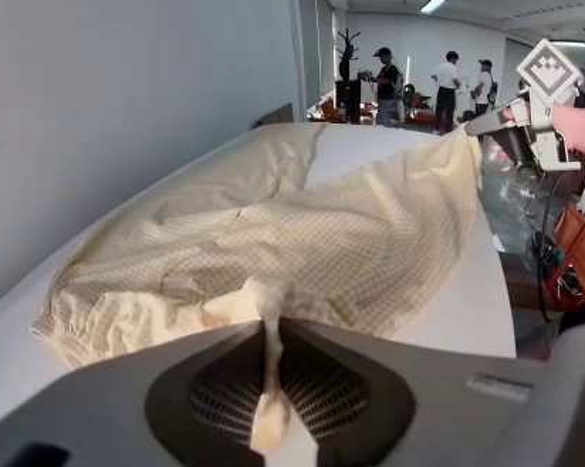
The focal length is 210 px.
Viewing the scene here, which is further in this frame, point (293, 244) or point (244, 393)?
point (293, 244)

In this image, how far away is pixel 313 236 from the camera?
23.6cm

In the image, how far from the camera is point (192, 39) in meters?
0.477

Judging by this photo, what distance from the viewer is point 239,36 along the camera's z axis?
0.685m

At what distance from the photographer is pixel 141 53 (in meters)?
0.347

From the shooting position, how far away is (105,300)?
0.172 m

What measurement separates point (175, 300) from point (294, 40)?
1829mm

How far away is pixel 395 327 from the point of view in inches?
6.04

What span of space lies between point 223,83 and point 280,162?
0.569m

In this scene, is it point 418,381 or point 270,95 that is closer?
point 418,381

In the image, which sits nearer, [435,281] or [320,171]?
[435,281]

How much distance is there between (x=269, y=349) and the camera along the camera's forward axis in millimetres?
104

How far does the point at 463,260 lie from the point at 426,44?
17.789ft

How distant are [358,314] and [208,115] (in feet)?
2.504

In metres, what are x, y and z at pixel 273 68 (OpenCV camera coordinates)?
(-0.088, -0.947, 1.034)

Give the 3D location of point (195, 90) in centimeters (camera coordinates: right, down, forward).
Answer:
(-30.4, -46.4, 56.0)

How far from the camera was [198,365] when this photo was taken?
62mm

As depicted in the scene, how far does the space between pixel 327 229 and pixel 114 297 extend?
9.39 inches

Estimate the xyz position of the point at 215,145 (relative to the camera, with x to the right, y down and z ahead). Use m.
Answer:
(-0.284, -0.329, 0.724)

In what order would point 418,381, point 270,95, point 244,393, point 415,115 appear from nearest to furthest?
point 418,381 < point 244,393 < point 270,95 < point 415,115

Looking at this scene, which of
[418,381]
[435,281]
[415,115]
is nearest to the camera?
[418,381]

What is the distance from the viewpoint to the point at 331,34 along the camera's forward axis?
10.329 ft

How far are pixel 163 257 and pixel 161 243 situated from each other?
0.039 meters
